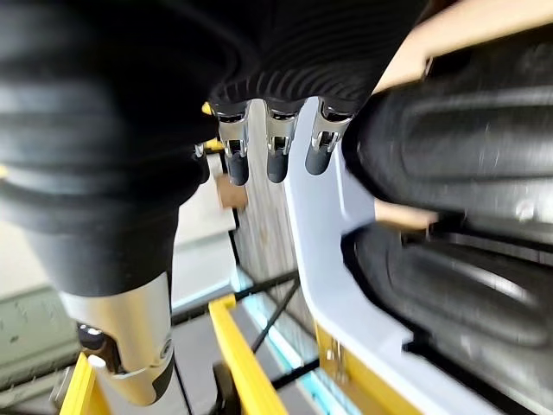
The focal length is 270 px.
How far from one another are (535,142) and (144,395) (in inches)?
9.91

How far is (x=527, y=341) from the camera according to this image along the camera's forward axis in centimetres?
20.1

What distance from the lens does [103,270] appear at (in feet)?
0.206

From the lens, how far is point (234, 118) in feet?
0.427

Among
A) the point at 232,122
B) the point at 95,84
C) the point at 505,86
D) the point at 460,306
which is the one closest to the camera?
the point at 95,84

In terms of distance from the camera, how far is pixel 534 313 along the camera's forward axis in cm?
19.6

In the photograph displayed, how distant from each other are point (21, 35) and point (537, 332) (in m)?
0.300

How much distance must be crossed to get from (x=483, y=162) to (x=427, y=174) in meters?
0.046

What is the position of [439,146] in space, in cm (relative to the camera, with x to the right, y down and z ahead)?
(14.7, -6.2, 22.8)

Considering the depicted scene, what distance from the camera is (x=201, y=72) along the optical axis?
0.053 metres

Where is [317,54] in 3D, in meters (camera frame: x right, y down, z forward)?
(0.013, -0.040, 0.066)

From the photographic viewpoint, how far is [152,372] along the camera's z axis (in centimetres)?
8.2

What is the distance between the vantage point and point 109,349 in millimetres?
74

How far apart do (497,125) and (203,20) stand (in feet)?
0.747

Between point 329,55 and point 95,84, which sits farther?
point 329,55

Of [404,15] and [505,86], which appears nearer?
[404,15]

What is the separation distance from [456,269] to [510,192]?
8.2 centimetres

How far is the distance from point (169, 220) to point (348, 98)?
6.9cm

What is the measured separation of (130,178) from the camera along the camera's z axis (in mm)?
55

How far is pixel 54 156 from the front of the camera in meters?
0.049

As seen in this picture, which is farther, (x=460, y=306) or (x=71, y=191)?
(x=460, y=306)

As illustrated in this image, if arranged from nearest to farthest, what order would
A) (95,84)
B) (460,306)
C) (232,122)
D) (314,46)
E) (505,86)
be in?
1. (95,84)
2. (314,46)
3. (232,122)
4. (505,86)
5. (460,306)

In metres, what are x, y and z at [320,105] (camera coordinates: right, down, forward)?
(0.024, -0.048, 0.115)
